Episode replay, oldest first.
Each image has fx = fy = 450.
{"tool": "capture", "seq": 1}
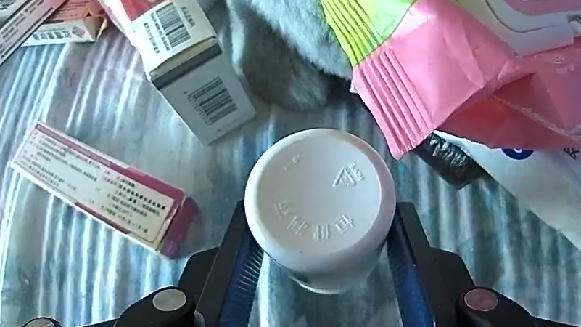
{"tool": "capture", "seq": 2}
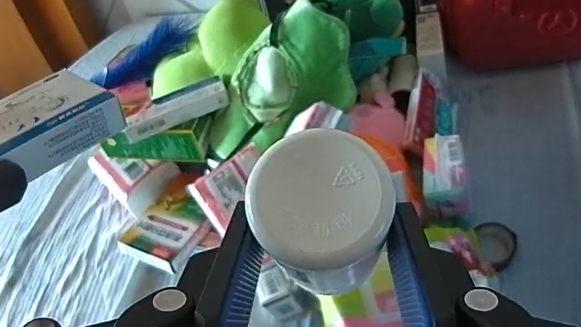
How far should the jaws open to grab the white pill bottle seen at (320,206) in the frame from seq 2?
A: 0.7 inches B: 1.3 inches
B
